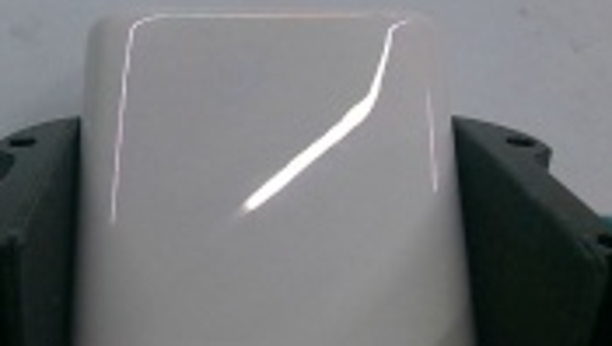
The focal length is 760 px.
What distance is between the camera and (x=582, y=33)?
13.1cm

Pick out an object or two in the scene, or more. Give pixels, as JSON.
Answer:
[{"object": "white plug adapter", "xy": [274, 211]}]

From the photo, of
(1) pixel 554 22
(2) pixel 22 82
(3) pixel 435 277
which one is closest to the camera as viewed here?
(3) pixel 435 277

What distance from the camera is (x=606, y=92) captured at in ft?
0.417

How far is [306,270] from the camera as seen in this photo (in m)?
0.085

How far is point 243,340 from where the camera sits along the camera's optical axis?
82 mm

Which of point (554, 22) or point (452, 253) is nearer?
point (452, 253)

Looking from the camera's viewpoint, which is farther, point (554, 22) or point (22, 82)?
point (554, 22)

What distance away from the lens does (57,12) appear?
0.116 m

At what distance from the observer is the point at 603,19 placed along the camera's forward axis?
0.133 m

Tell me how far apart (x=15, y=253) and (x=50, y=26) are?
0.196 feet

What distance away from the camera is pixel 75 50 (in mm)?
114

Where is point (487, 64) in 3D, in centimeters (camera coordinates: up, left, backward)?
(1.7, -2.8, -12.6)

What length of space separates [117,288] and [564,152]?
7.4 centimetres

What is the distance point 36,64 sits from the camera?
0.112 m

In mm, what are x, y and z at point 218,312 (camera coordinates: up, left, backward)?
(-15, 10, -82)

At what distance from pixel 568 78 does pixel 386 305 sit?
2.38 inches

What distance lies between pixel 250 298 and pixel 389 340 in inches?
0.63
